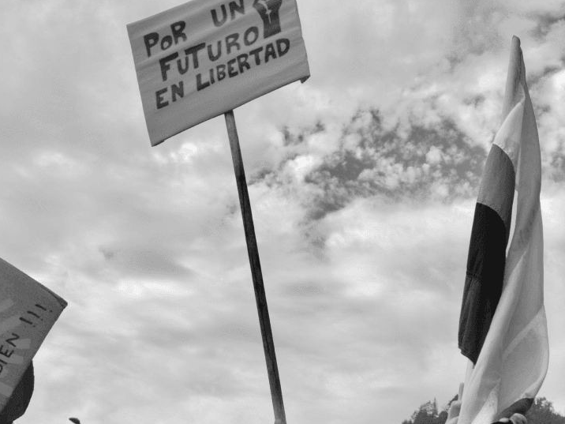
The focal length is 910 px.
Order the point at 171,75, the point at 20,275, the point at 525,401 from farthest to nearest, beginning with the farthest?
the point at 171,75 → the point at 525,401 → the point at 20,275

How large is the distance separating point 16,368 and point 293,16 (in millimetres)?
1914

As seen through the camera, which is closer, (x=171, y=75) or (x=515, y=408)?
(x=515, y=408)

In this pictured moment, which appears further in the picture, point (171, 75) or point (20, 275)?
point (171, 75)

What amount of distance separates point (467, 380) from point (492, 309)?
13.2 inches

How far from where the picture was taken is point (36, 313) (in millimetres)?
2764

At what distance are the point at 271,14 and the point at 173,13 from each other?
426 millimetres

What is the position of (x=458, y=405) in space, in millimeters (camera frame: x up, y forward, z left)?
(-712, 3358, -648)

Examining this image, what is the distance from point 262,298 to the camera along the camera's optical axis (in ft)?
11.1

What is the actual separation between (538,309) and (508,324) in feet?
0.55

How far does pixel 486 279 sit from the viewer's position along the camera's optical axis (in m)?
3.61

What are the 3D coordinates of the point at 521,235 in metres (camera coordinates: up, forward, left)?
(-0.10, 3.76, -0.99)

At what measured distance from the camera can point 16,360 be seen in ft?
8.90

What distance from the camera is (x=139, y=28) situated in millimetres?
3930

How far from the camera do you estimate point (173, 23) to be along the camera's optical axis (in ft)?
12.8

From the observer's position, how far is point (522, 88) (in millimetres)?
4275

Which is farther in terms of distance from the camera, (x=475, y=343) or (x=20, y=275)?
(x=475, y=343)

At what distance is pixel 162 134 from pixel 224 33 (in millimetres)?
502

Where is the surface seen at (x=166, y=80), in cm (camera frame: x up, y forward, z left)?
(56, 386, 49)

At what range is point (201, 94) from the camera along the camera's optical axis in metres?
3.78

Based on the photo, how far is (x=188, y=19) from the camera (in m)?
3.91

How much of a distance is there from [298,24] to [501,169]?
106 cm

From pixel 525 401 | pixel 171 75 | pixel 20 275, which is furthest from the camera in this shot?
pixel 171 75
